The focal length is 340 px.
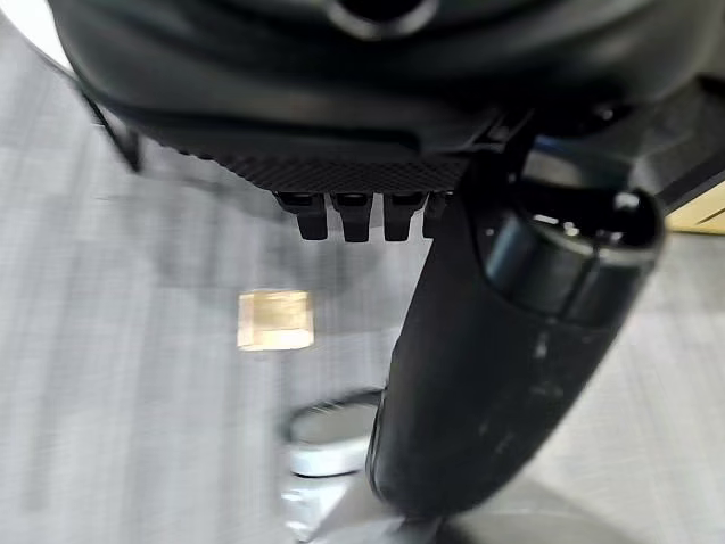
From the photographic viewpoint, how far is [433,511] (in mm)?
79

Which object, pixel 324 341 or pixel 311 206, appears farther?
pixel 324 341

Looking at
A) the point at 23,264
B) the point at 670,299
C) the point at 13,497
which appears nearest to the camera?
the point at 13,497

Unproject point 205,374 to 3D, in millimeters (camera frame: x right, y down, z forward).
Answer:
(-265, 176, 596)

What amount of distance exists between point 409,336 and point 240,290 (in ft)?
2.067

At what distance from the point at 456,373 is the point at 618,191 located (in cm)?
3.8

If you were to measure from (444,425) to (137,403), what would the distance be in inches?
26.07

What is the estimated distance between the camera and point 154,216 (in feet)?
2.280

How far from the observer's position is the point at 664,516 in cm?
57.7

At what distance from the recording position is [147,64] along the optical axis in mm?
50

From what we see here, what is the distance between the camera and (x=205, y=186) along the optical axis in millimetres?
731

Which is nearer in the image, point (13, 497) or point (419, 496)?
point (419, 496)

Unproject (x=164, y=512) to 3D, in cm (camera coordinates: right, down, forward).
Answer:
(-29.9, 36.5, 52.4)

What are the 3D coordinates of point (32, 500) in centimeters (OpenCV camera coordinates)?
(-49.4, 34.2, 51.6)

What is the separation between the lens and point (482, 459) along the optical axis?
0.064 metres

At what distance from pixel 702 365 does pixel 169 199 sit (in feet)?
3.861

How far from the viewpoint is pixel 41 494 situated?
520 millimetres

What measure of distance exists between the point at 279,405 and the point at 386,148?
0.600m

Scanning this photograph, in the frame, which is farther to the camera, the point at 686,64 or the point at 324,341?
the point at 324,341

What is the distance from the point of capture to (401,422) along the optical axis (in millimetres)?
74

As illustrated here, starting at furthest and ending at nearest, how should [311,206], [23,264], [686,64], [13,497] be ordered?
1. [23,264]
2. [13,497]
3. [311,206]
4. [686,64]

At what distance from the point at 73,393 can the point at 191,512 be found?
27.1 centimetres

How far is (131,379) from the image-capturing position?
0.586 meters
